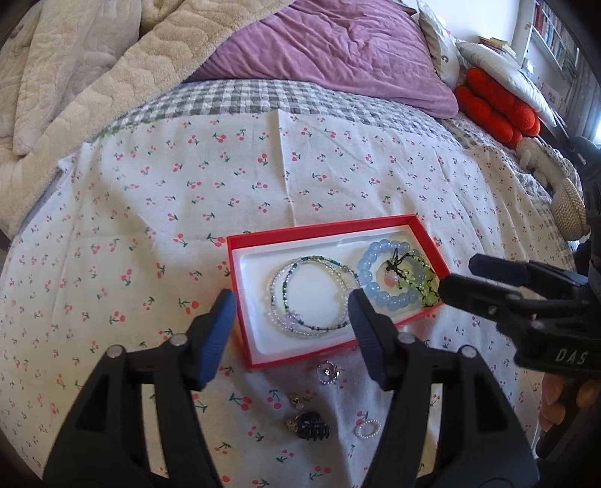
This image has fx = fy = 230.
the purple pillow at (338,49) to the cherry-print cloth at (150,225) depth separation: 22.7 centimeters.
the surface at (451,314) or the small earring at (295,400) nearer camera: The small earring at (295,400).
camera-to-red box at (319,229) distance: 18.1 centimeters.
distance from camera to the checked bedspread at (244,98): 32.4 centimeters.
the surface at (440,106) distance from viewpoint: 50.1 centimeters.
the surface at (166,382) depth (from camera): 5.2 centimeters.
depth reading for the surface at (120,109): 28.4 centimeters.
